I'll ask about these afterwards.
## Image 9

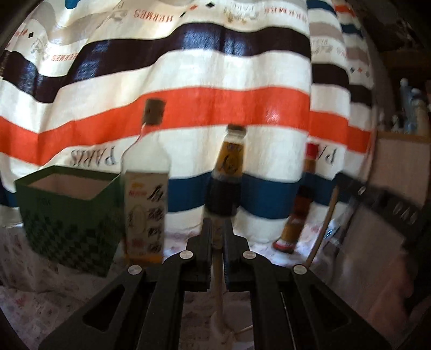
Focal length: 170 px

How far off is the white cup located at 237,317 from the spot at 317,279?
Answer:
26.5 cm
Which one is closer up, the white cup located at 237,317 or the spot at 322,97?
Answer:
The white cup located at 237,317
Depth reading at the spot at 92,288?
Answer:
18.6 cm
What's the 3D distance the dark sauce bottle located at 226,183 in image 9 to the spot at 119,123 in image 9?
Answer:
21.0 cm
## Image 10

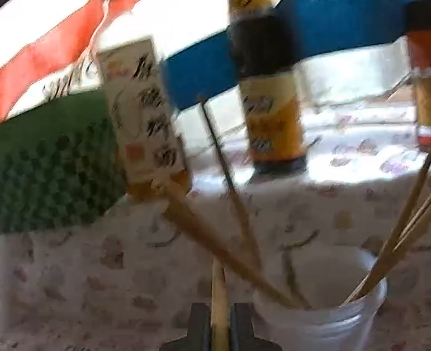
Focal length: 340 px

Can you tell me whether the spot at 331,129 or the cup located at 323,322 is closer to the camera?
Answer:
The cup located at 323,322
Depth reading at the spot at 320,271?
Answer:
26.8 cm
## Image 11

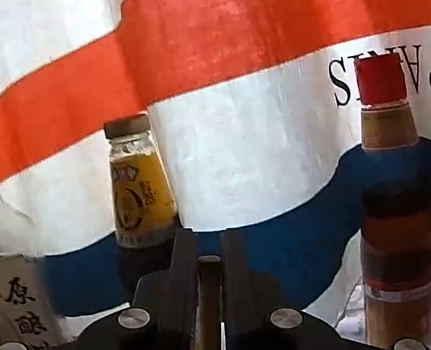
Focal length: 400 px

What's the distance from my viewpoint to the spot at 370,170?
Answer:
26.9 cm
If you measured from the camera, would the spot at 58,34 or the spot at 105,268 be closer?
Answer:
The spot at 58,34
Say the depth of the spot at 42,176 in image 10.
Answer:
32.5 cm
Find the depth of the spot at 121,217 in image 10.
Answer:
34.3 cm
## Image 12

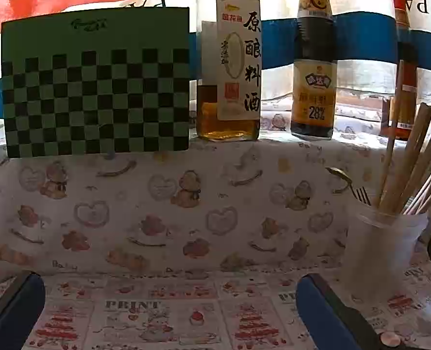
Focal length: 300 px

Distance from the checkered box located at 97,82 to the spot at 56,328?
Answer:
22.3 cm
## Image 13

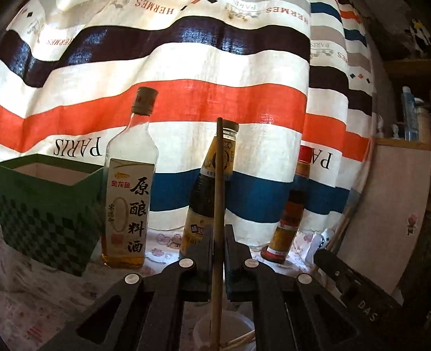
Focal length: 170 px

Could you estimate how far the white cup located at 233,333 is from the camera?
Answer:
19.8 cm
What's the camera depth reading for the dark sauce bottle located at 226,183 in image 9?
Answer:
25.5 cm
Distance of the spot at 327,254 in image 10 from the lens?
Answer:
27.1 cm
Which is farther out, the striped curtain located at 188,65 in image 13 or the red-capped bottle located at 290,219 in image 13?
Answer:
The red-capped bottle
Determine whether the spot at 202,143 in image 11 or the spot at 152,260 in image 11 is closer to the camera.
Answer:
The spot at 202,143 in image 11
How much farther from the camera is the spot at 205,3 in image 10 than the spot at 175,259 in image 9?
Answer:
25.4 cm
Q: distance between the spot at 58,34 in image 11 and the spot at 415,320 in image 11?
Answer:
34.3 cm
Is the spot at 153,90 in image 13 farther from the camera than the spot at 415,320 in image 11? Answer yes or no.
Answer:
No
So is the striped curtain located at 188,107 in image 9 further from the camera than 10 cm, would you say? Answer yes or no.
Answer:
Yes
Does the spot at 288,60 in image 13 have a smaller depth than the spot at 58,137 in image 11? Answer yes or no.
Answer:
Yes
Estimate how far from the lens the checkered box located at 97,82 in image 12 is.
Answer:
23.3 cm
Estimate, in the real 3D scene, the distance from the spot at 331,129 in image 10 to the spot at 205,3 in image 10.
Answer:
20.4 cm
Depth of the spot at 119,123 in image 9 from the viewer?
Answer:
23.7 cm
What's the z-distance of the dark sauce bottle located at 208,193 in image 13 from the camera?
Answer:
25.6 cm
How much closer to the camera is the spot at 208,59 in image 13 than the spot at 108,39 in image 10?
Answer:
8.6 cm
